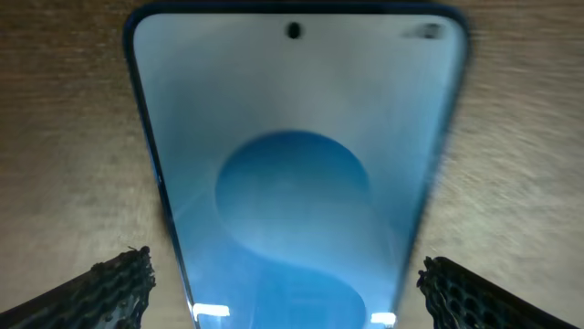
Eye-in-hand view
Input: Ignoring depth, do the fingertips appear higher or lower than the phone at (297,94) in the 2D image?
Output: In the 2D image, the fingertips appear lower than the phone at (297,94).
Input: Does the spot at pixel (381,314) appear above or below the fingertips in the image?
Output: The spot at pixel (381,314) appears below the fingertips in the image.
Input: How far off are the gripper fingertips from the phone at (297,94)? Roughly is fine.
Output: Straight-line range from the fingertips to the phone at (297,94): 0.06 m.
